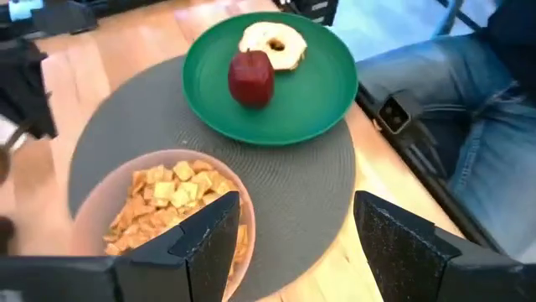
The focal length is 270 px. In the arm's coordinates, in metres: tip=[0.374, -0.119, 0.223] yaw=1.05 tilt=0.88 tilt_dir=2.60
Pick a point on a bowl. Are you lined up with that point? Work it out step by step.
Bowl: pixel (103, 204)
Spot straight below the gripper: (274, 272)
Offset right in the image ≈ -0.179 m
Offset up in the image ≈ 0.057 m
Image right, in the arm's axes = (cos(yaw), sin(yaw)) = (cos(1.05), sin(1.05)) = (0.498, 0.867)
Image up, in the arm's axes = (-sin(yaw), cos(yaw)) = (-0.867, 0.498)
Move = offset right · image right + offset up · image up = -0.179 · (0.498, 0.867) + 0.057 · (-0.867, 0.498) = (-0.139, -0.127) m
Goal = tip + move = (0.374, -0.119) + (-0.139, -0.127) = (0.235, -0.246) m
Distance to move = √((-0.139)² + (-0.127)²) = 0.188 m
Lined up (within 0.02 m)? 0.188 ≥ 0.02, so no
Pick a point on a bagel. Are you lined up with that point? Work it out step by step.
Bagel: pixel (269, 37)
Spot straight below the gripper: (274, 272)
Offset right in the image ≈ -0.009 m
Offset up in the image ≈ 0.345 m
Image right, in the arm's axes = (cos(yaw), sin(yaw)) = (cos(1.05), sin(1.05)) = (0.498, 0.867)
Image up, in the arm's axes = (-sin(yaw), cos(yaw)) = (-0.867, 0.498)
Move = offset right · image right + offset up · image up = -0.009 · (0.498, 0.867) + 0.345 · (-0.867, 0.498) = (-0.304, 0.164) m
Goal = tip + move = (0.374, -0.119) + (-0.304, 0.164) = (0.070, 0.045) m
Distance to move = √((-0.304)² + 0.164²) = 0.345 m
Lined up (within 0.02 m)? 0.345 ≥ 0.02, so no
